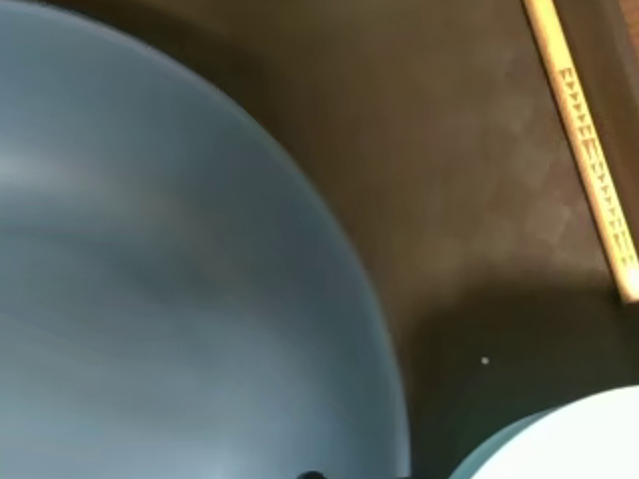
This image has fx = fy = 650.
1. Estimate depth: the spot at 422,274.
Roughly 0.190 m.
2. How far into the scene is the spot at 206,472, counting from the camera?
Roughly 0.175 m.
3. Checking: how far is the spot at 184,306 from the spot at 556,136?
Roughly 0.121 m.
4. What's the z-distance of the spot at 556,266 from the camera?
Roughly 0.192 m.
5. What's the z-distance of the spot at 556,136 from the camera?
Roughly 0.197 m.
6. What distance is the spot at 184,306 from the camera at?
Roughly 0.178 m.
7. Range to the spot at 242,400?
Roughly 0.175 m.
8. Has the spot at 586,58 got more than 0.1 m of space between it and the camera? Write 1 for yes and 0 for no.
1
